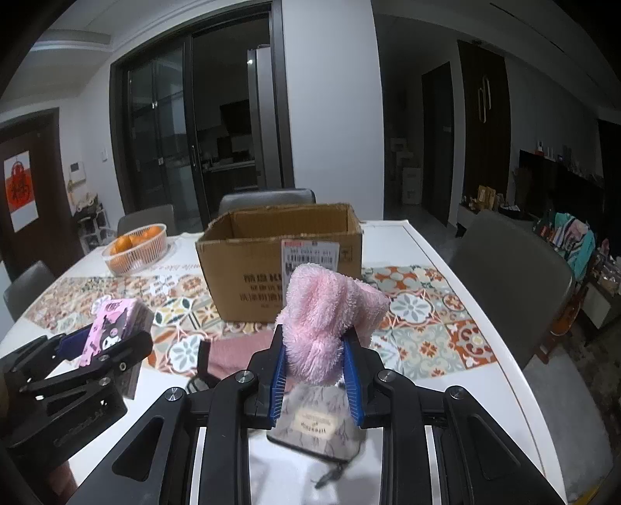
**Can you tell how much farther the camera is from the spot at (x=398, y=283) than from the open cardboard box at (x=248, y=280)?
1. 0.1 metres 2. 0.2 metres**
1. 0.1 metres

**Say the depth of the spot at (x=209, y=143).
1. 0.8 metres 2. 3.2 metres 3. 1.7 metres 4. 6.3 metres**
2. 3.2 metres

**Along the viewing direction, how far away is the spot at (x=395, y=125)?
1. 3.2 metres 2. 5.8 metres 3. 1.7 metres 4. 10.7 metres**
1. 3.2 metres

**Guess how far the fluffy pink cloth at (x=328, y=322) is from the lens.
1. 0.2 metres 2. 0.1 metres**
2. 0.1 metres

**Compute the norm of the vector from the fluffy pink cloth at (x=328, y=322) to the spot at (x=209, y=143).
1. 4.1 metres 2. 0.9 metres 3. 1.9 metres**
1. 4.1 metres

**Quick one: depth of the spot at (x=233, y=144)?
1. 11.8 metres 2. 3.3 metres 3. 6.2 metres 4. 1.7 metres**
2. 3.3 metres

